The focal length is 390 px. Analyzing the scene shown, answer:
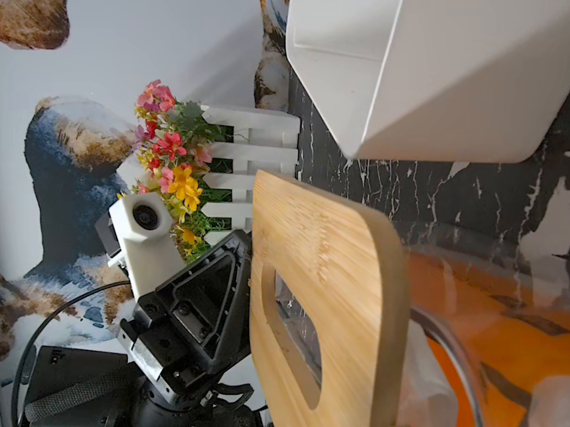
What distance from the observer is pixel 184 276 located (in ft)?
0.968

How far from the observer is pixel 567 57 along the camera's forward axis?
14.7cm

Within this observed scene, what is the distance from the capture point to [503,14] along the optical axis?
0.132m

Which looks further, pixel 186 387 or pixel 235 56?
pixel 235 56

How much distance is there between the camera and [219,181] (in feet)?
1.759

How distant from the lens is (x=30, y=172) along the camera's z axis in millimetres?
606

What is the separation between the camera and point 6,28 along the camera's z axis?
22.77 inches

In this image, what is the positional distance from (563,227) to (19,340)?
71.2 cm

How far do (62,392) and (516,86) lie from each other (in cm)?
34.7

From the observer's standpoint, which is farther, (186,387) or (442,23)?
(186,387)

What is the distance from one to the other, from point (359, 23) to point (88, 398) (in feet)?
1.033

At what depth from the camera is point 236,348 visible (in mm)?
272

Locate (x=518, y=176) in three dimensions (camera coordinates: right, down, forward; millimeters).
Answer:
(120, -18, 185)

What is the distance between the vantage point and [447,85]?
143mm

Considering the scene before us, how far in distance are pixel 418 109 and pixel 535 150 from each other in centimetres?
7.4

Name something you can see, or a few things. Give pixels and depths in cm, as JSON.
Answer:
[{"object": "white bin", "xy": [478, 25], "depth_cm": 13.3}]

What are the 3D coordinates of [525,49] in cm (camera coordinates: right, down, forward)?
(9.1, -5.8, 14.2)
